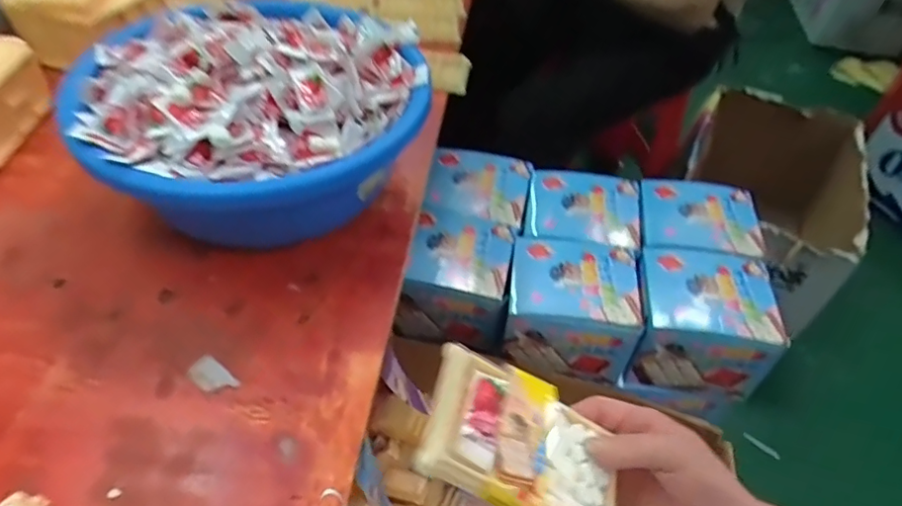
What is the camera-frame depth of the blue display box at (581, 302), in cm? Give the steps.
Edges: (578, 241), (578, 378)
Actual size across the line of sight ≈ 19.0 cm
Apparent size = 378 - 241 = 137 px
Focal length ≈ 570 px
Depth = focal length * actual size / apparent size = 570 * 19.0 / 137 = 79.1 cm
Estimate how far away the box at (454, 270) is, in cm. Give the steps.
Edges: (466, 217), (439, 342)
Actual size across the line of sight ≈ 18.1 cm
Apparent size = sqrt((466 - 439)^2 + (342 - 217)^2) = 128 px
Depth = focal length * actual size / apparent size = 570 * 18.1 / 128 = 80.6 cm
